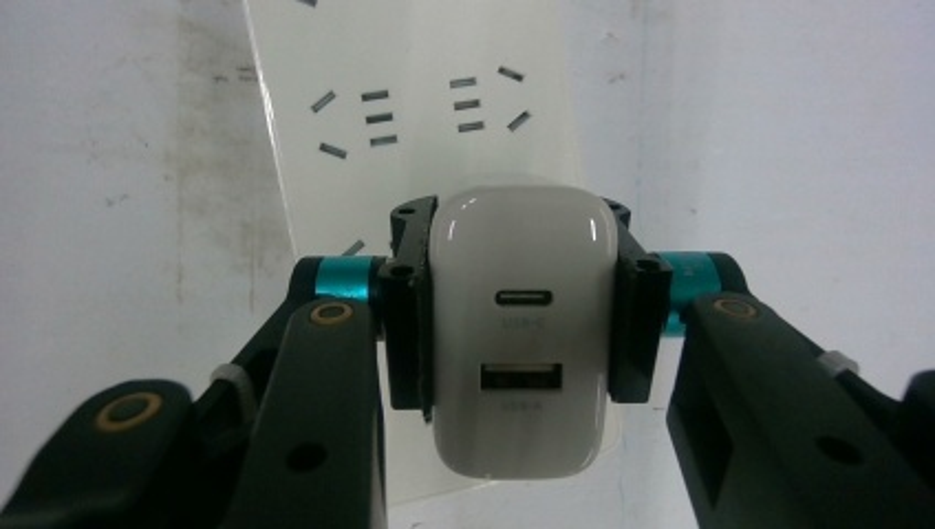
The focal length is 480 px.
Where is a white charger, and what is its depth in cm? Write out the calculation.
Position in the image: (523, 236)
Edge pixels: (523, 186), (523, 477)
Size in the image = 477 − 186 = 291 px
Actual size ≈ 6.0 cm
Depth = focal length × actual size / size in the image = 480 × 6.0 / 291 = 9.9 cm
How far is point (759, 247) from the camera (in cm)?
18.2
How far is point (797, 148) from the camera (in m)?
0.18
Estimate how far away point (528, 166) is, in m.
0.14
